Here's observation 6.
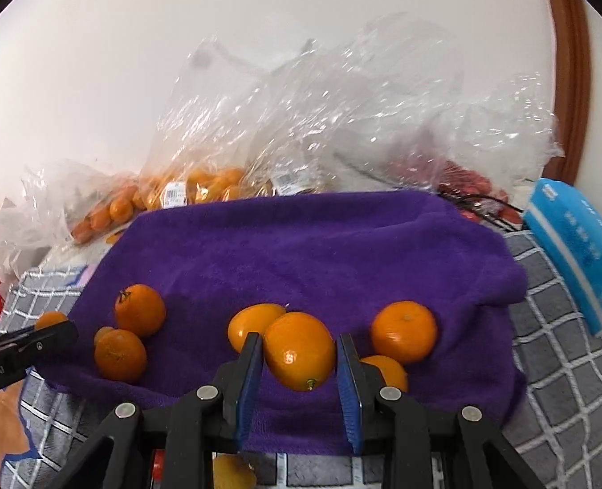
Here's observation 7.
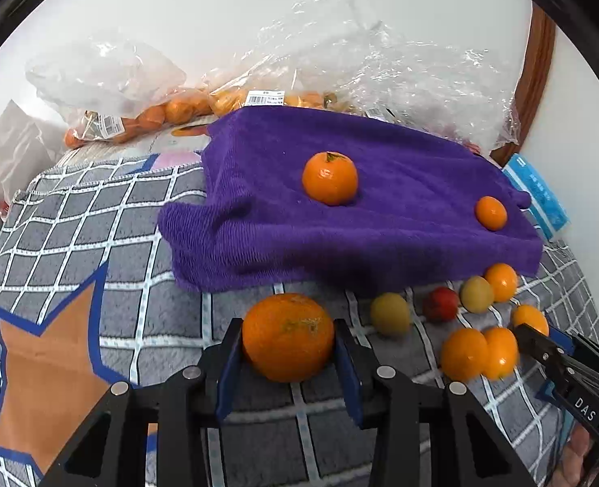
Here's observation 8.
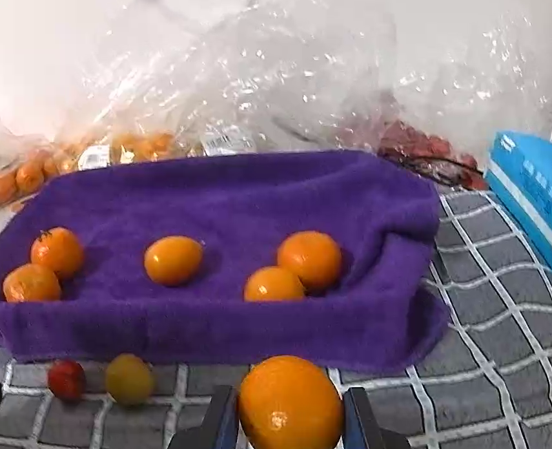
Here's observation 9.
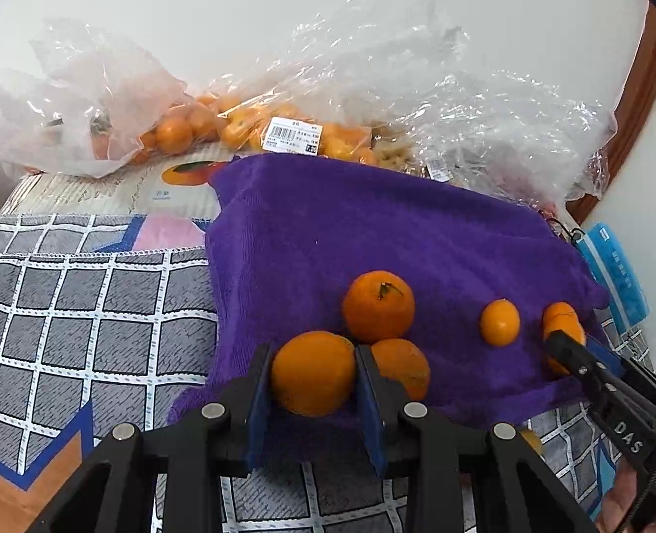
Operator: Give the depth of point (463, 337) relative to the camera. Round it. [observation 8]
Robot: Depth: 21cm.
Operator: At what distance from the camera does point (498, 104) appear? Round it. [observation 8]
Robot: Around 41cm.
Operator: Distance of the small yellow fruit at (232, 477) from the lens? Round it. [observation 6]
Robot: 10cm from the camera.
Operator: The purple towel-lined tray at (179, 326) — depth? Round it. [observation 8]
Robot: Maybe 20cm.
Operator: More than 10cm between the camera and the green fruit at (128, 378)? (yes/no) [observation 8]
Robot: Yes.
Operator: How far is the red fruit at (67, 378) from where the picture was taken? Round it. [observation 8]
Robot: About 19cm.
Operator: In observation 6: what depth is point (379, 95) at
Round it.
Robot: The depth is 22cm.
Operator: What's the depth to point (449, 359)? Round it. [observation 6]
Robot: That's 14cm.
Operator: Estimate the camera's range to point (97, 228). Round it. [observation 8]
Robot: The depth is 35cm.
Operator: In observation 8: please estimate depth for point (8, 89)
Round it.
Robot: The depth is 49cm.
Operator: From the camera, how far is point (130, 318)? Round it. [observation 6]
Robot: About 17cm from the camera.
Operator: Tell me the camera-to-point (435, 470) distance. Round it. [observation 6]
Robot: Close to 9cm.
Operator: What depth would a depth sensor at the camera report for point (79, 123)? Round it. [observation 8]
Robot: 46cm or so.
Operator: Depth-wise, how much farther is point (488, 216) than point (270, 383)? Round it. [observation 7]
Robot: 11cm behind.
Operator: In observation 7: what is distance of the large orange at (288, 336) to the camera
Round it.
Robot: The depth is 9cm.
